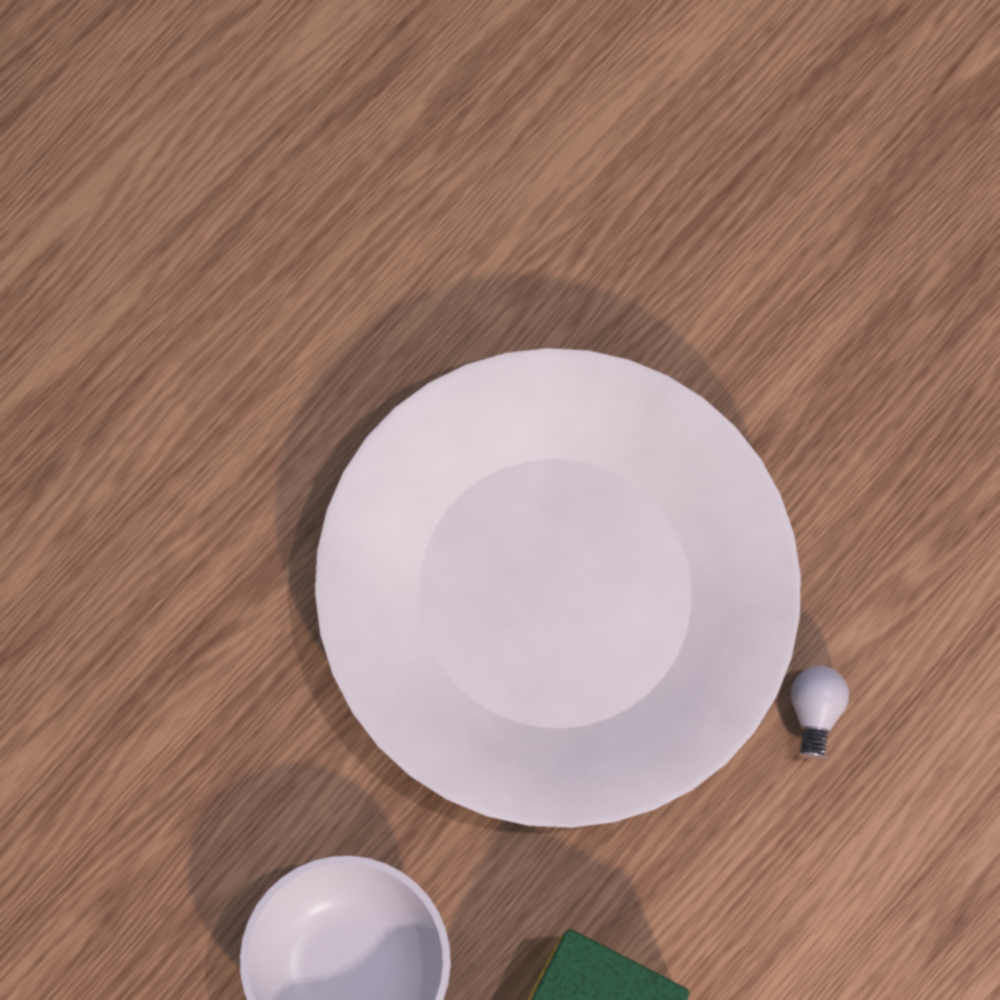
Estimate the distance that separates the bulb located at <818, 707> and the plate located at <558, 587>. 0.12 metres.
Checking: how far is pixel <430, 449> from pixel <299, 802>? 0.16 metres.
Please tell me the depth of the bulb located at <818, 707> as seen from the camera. 1.32 metres.
